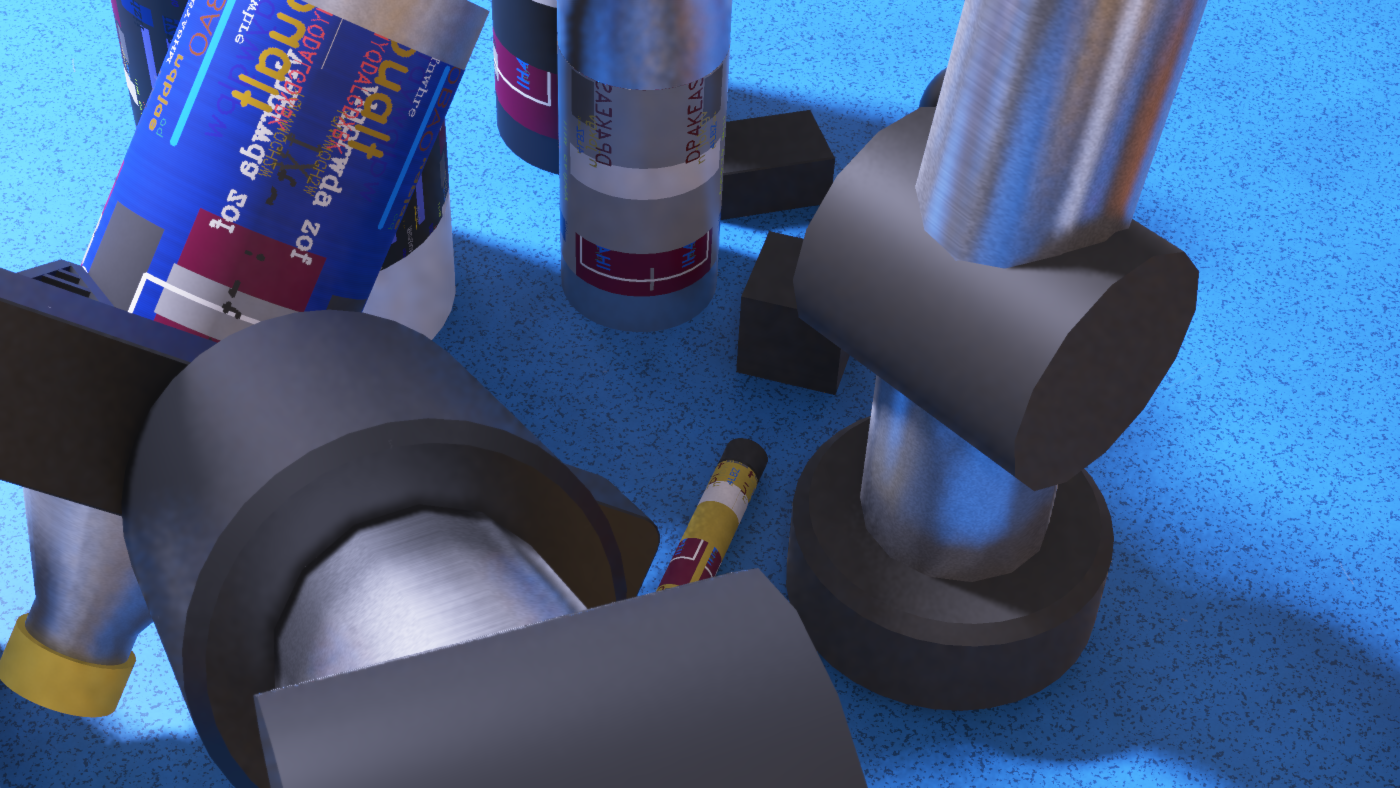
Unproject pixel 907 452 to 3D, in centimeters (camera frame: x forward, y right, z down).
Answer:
(50.9, 5.1, 1.4)

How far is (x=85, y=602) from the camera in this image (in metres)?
0.489

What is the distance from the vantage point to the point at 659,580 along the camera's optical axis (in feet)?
1.883

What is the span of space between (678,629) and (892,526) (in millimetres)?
278

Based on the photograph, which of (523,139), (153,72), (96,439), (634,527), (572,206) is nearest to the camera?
(96,439)

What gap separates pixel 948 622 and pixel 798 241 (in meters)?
0.153

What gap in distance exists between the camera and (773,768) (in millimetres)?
244

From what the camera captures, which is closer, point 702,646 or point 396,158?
point 702,646

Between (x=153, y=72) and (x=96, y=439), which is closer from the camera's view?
(x=96, y=439)

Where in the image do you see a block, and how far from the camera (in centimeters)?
(775,165), 67.3 centimeters

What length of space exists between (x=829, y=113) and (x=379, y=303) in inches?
7.71

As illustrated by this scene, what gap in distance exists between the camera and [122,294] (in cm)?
46.8

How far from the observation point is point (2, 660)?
1.643ft

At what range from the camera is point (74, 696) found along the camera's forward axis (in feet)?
1.625

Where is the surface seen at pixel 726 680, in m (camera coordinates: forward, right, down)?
(0.249, 0.003, 0.034)

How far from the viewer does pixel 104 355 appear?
369mm

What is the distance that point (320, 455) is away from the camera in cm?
31.4

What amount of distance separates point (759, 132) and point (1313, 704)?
0.258 m
